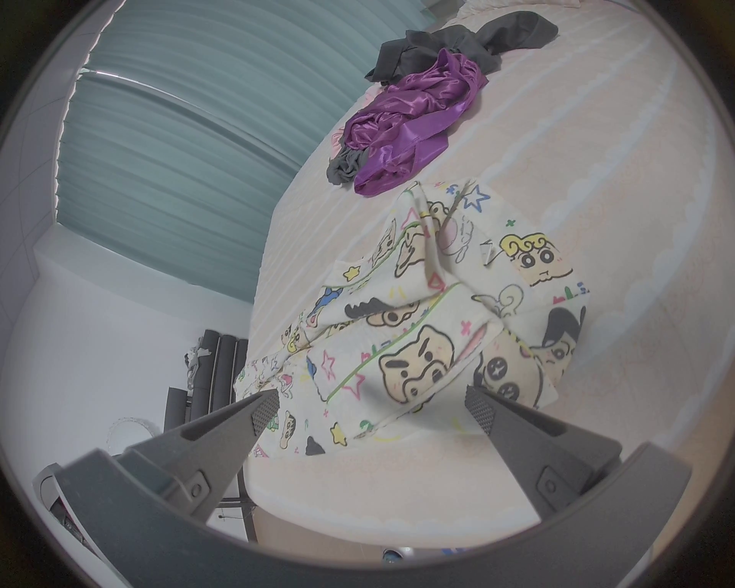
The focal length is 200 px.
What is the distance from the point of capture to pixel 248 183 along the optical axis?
129.0cm

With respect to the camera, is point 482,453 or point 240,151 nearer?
point 482,453

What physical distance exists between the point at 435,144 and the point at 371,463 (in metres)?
0.339

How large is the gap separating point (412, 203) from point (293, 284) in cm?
31.9

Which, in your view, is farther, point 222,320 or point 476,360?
point 222,320

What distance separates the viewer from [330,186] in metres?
0.453

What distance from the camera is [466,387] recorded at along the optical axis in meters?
0.094

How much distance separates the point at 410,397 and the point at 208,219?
2.027 m

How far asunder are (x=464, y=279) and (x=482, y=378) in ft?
0.236

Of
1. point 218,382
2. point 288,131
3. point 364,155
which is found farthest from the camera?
point 218,382

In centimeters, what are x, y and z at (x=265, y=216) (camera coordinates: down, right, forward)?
(-66.9, -88.8, 154.1)

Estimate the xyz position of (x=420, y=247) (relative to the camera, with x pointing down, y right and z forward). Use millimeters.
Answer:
(-29, 33, 118)

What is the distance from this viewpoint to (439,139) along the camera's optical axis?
20.3cm

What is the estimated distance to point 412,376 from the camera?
0.362ft

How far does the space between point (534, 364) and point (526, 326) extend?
2.1 centimetres

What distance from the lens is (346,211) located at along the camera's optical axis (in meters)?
0.328

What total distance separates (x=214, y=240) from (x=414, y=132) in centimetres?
200.7

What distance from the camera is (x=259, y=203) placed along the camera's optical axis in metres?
1.438

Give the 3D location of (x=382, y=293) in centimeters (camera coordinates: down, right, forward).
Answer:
(0.0, 1.1, 13.2)

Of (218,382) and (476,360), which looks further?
(218,382)

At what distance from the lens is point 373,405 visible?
4.79 inches

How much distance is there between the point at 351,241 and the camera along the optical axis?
0.277 meters

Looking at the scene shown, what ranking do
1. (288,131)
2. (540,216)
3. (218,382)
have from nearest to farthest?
(540,216)
(288,131)
(218,382)
